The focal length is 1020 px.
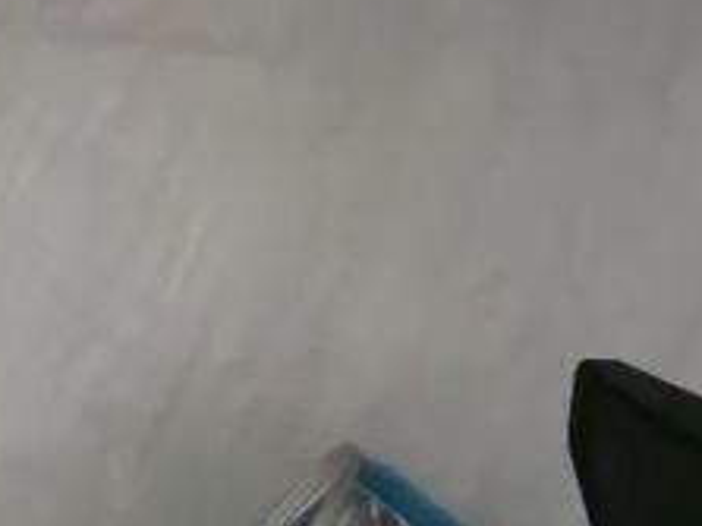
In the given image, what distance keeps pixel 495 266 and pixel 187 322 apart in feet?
0.23

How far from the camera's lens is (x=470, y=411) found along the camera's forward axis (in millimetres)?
232

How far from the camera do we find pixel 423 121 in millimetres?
241

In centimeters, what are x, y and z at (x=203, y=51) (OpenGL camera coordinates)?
(-3.5, 4.9, -23.5)

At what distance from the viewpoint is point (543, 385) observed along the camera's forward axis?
23.6 centimetres

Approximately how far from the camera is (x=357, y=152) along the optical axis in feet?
0.78

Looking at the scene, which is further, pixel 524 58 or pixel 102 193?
pixel 524 58

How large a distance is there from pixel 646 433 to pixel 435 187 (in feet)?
0.48

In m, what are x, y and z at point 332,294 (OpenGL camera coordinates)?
(-0.005, -0.007, -0.231)

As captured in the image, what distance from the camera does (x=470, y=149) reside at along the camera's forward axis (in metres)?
0.24

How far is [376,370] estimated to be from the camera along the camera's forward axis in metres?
0.23

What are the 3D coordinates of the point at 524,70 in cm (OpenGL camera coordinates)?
(3.9, 4.5, -24.8)

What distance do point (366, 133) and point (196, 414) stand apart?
0.07m

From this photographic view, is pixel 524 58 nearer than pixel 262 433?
No

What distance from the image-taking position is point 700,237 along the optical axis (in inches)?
9.77

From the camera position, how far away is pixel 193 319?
0.23m

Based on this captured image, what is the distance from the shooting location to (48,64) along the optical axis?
0.749 feet

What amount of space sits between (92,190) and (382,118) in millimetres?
69
